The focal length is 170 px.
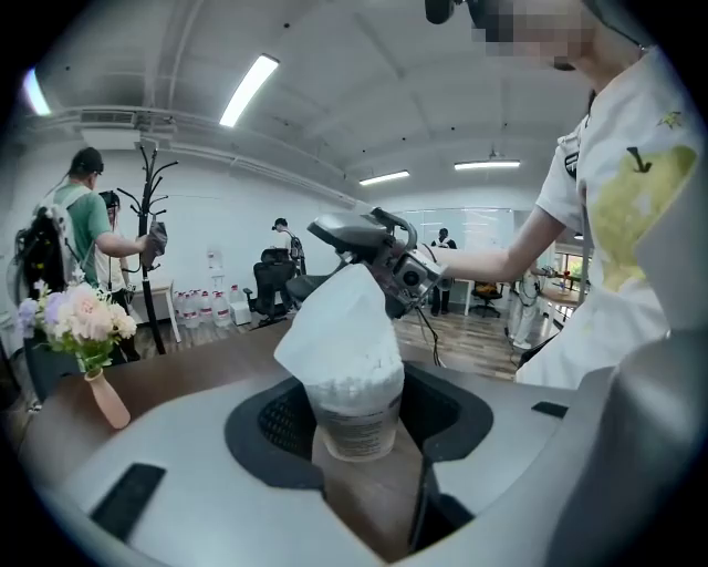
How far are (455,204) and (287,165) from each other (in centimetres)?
393.7

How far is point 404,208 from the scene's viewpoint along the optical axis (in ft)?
13.691

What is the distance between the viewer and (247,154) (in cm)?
235.3

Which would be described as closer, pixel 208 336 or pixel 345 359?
pixel 345 359

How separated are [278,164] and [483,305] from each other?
5220 millimetres

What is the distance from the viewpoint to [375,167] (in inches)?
155.04

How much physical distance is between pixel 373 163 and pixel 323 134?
4.930 feet

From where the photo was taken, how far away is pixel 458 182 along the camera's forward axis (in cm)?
331.1

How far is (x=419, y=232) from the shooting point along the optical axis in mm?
4041

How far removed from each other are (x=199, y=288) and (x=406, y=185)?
16.703 ft

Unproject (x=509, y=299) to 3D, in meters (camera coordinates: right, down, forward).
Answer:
(3.243, 0.378, 2.767)

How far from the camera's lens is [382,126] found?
249.3cm

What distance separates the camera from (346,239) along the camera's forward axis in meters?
0.122

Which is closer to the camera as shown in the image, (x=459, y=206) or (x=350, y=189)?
(x=459, y=206)

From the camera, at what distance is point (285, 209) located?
10.935ft

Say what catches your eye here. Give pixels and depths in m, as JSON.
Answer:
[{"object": "cotton swab container", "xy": [356, 425], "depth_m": 0.074}]

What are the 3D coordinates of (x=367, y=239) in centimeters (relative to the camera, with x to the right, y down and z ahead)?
(1.1, -3.5, 13.6)

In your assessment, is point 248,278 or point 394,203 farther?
point 394,203
